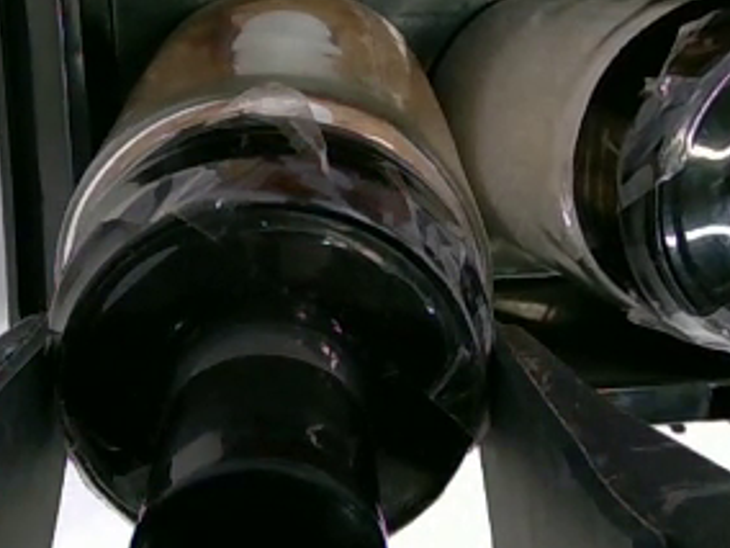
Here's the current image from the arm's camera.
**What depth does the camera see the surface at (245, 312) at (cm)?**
11.9 centimetres

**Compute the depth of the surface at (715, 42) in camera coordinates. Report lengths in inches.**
6.1 inches

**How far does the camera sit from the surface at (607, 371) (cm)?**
20.7 centimetres

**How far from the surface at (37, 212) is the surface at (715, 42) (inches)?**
5.5 inches

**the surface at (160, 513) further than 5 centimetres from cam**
yes

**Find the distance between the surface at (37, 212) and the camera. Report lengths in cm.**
21.4 centimetres

